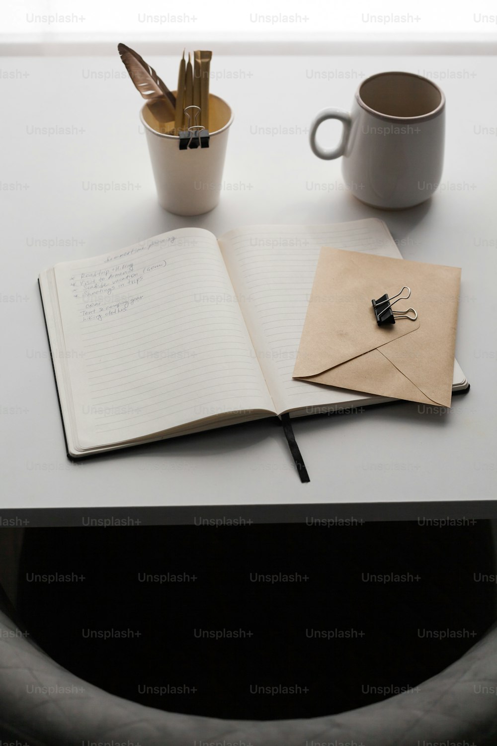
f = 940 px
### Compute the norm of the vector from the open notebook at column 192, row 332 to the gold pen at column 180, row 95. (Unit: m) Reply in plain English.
The vector from the open notebook at column 192, row 332 to the gold pen at column 180, row 95 has a length of 0.207 m.

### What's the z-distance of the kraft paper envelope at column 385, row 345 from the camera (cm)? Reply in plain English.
The distance from the camera to the kraft paper envelope at column 385, row 345 is 71.2 cm.

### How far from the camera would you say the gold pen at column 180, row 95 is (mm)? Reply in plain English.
The gold pen at column 180, row 95 sits 771 mm from the camera.

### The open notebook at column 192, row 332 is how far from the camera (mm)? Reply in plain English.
In camera coordinates, the open notebook at column 192, row 332 has a depth of 706 mm.

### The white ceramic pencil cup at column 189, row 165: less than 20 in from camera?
No.

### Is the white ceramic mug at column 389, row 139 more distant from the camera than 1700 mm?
No.

